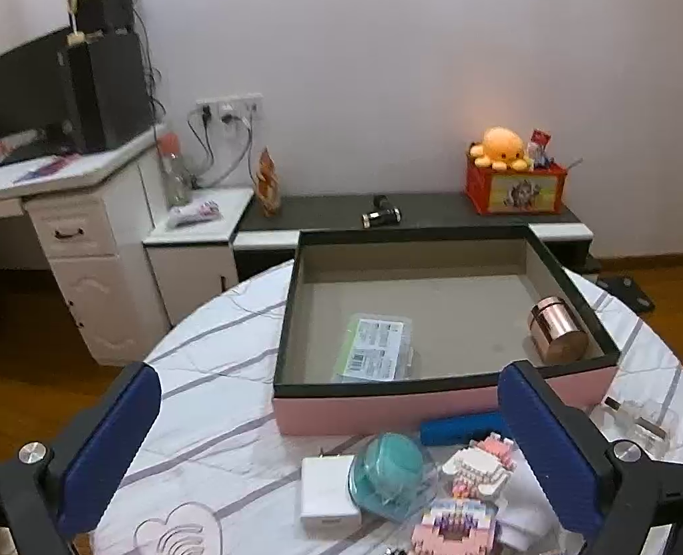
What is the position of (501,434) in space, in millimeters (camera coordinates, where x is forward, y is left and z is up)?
(285, -123, -122)

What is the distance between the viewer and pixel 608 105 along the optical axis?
1278mm

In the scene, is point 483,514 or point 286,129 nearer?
point 483,514

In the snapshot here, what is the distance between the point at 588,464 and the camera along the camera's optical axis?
6.5 centimetres

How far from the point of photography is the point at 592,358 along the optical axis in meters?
0.282

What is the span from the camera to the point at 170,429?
308 mm

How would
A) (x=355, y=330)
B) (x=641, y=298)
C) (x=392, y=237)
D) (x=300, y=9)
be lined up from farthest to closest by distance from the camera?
(x=641, y=298), (x=300, y=9), (x=392, y=237), (x=355, y=330)

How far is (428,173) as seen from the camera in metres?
1.462

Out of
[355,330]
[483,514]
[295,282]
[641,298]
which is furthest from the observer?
[641,298]

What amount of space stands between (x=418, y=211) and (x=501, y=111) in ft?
1.626

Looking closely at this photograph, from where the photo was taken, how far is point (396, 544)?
228 millimetres

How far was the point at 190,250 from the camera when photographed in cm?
120.7

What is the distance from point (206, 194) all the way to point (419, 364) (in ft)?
4.198

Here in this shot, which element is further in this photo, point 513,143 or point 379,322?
point 513,143

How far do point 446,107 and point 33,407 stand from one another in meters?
1.833

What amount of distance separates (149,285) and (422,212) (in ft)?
3.066

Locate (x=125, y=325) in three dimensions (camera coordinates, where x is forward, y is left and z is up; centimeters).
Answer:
(120.2, 69.5, -16.7)

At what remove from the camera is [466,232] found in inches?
18.64

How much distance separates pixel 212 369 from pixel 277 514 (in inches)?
6.45

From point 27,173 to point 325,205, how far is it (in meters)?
1.026

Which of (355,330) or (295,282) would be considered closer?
(355,330)

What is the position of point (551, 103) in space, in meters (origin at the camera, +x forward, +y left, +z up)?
(1.295, -0.795, 0.629)

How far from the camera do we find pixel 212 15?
1.141 meters
